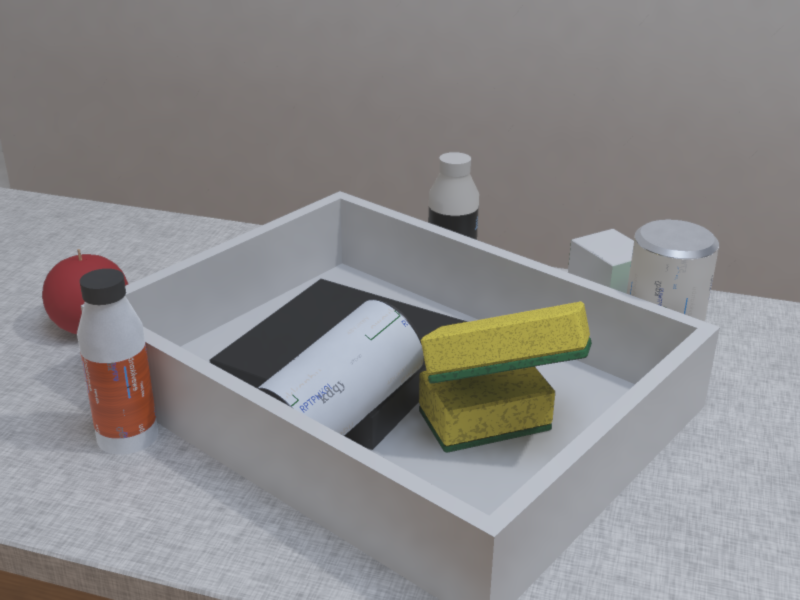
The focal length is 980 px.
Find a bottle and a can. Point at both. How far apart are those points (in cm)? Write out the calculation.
Bottle: at (115, 365), depth: about 69.3 cm
Can: at (350, 367), depth: about 69.6 cm
Offset in the image plane: about 16.7 cm
Depth offset = 69.6 - 69.3 = 0.3 cm
Total distance = sqrt(offset in the image plane^2 + depth offset^2) = sqrt(16.7^2 + 0.3^2) = 16.7 cm
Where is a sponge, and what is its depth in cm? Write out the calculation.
Pixel: (486, 408)
Edge pixels: (420, 412), (553, 407)
Apparent size = sqrt((553 - 420)^2 + (412 - 407)^2) = 133 px
Physical size: about 10.2 cm
Depth = focal length * physical size / apparent size = 980 * 10.2 / 133 = 75.2 cm
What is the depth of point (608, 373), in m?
0.824
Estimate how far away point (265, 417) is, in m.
0.660
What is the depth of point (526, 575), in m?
0.609
